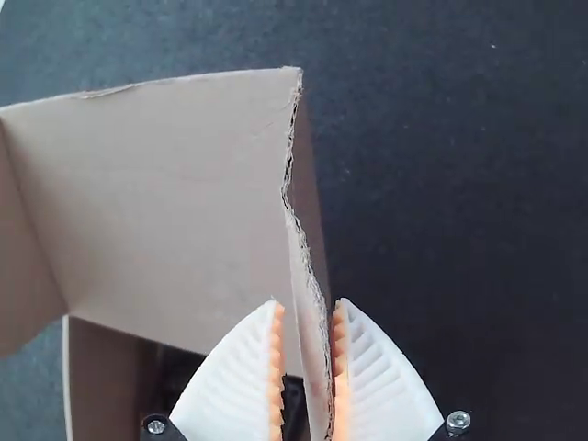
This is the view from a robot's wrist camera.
How far is the spot at pixel (80, 192) from me, looking through this camera (inches)? 7.9 inches
For this image, is the camera closer to the spot at pixel (464, 293) or not, when compared with the spot at pixel (295, 27)? Answer yes or no. Yes
Range to the spot at pixel (474, 32) (inches)? 11.0 inches
ok so the spot at pixel (18, 238) and the spot at pixel (348, 167), which one is further away from the camera in this shot The spot at pixel (348, 167)
Distance from the spot at pixel (295, 27) to the spot at pixel (457, 370) (inches)? 9.7 inches
Where along the depth axis is the spot at pixel (457, 370), counting from the camera (inches)? 10.5 inches
